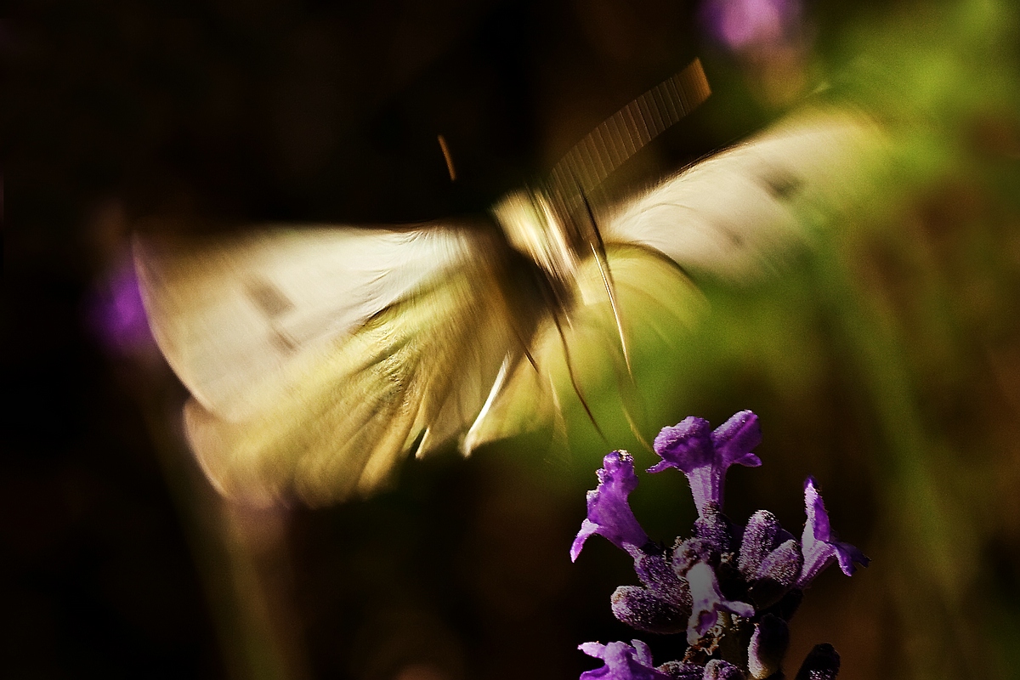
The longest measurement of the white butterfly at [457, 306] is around 0.053 meters.
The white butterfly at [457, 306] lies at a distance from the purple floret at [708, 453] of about 0.024 meters.
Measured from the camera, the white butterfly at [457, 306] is 0.079 meters away.
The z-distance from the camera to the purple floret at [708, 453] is 0.063 meters.
